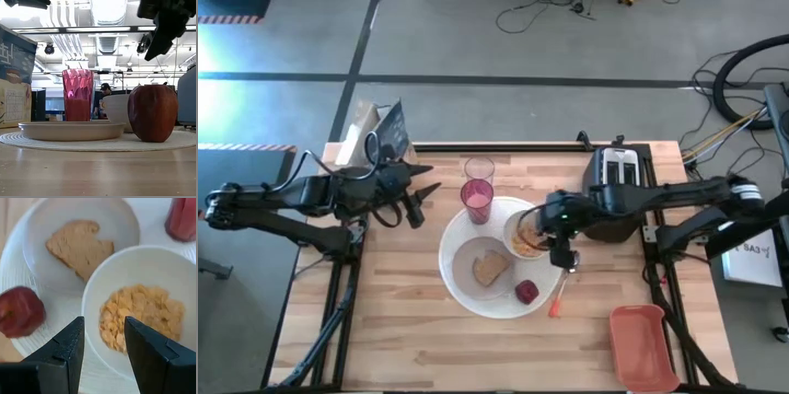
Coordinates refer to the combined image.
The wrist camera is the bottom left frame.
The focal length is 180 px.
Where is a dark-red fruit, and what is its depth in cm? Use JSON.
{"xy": [16, 312], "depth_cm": 20.2}
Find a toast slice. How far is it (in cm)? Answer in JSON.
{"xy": [79, 244], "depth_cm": 28.0}
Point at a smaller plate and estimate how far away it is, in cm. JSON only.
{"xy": [40, 231], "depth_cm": 30.0}
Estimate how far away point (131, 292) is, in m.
0.252
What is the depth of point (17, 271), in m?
0.291
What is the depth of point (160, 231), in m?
0.288
